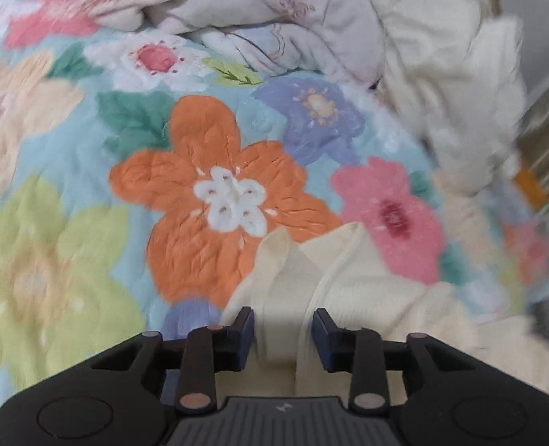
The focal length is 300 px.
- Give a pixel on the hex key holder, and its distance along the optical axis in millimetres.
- Hex key holder not visible.
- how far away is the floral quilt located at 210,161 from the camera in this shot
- ~212 mm.
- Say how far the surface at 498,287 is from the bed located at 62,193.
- ~521 mm.
